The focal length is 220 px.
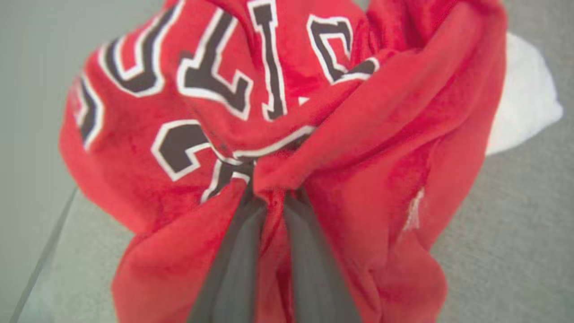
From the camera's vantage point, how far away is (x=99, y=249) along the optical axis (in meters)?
0.153

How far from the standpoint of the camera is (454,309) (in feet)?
0.383

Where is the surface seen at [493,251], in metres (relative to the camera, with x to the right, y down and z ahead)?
(0.118, 0.054, 0.117)

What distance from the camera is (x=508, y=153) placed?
12.2 cm

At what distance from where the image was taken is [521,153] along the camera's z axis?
0.396 ft

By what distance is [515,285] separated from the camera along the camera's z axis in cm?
11.3

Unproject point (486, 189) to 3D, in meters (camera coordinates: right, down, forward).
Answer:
(0.116, 0.020, 0.121)

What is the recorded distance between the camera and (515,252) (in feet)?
0.378

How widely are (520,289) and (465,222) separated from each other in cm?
4.8

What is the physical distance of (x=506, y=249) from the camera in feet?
0.381

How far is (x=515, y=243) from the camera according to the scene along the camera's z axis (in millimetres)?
116

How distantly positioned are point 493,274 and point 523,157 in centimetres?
7.0

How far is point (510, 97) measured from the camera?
0.109 m

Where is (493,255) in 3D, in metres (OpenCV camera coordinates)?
(0.117, 0.057, 0.117)
